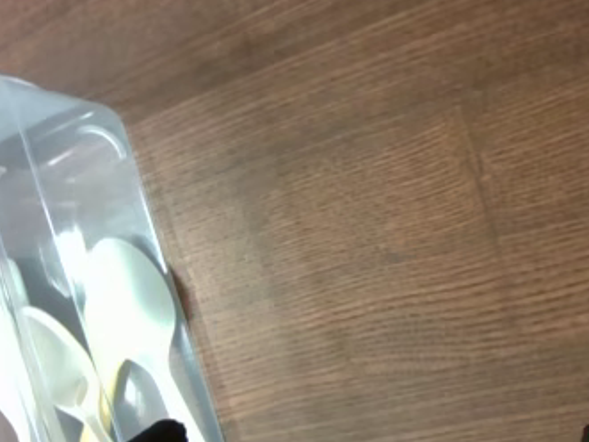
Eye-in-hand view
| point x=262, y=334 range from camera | 27.3 centimetres |
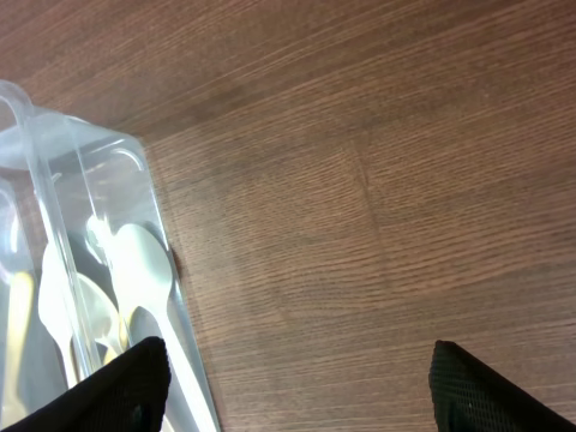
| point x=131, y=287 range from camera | 28.4 centimetres |
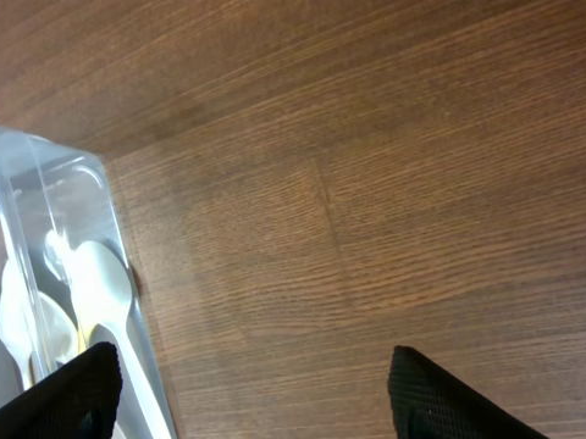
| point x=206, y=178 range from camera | 26.0 centimetres |
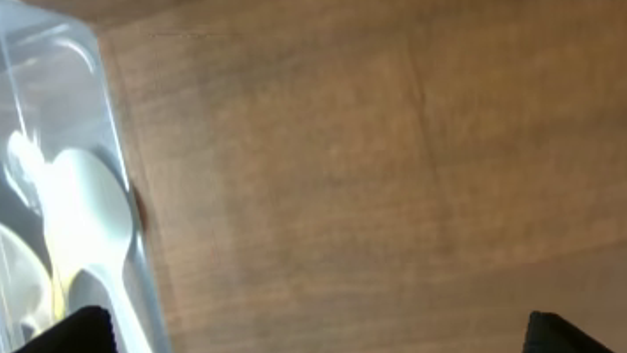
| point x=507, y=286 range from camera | 23.4 centimetres |
